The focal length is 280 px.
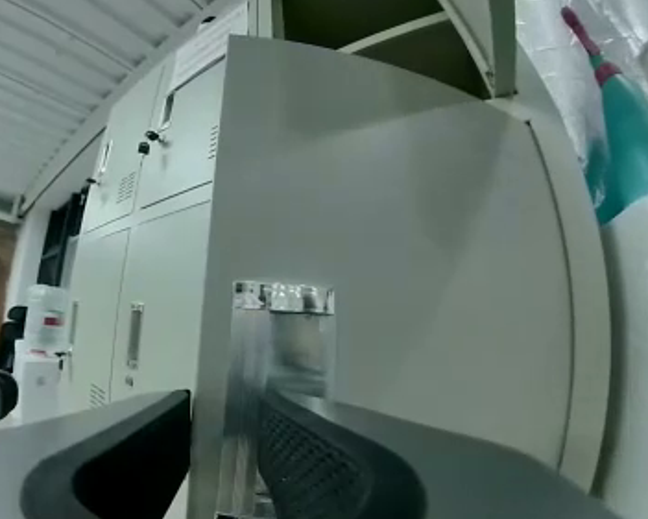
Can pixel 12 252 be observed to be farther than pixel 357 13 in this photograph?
Yes

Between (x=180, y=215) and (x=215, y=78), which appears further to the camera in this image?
(x=215, y=78)

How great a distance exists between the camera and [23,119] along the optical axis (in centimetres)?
141.2

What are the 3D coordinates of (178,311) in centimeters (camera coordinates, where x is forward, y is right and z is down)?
(33.5, -19.1, 7.2)

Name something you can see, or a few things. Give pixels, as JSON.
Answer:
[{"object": "metal handle", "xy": [266, 386]}]

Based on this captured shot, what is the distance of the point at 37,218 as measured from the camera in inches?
99.94

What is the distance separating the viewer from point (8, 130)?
1.434 m

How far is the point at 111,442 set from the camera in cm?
4.8

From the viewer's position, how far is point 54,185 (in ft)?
7.225

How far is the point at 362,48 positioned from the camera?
379 millimetres

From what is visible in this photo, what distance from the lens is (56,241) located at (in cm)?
242.9

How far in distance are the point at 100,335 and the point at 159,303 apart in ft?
0.667

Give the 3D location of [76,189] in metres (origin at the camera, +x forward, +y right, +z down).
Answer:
(2.346, -2.813, -0.858)

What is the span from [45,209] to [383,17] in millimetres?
4575

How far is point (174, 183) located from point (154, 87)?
363 mm

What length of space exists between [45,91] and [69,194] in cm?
159.5

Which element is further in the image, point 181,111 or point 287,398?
point 181,111

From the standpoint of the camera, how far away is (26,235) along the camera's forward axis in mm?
2395
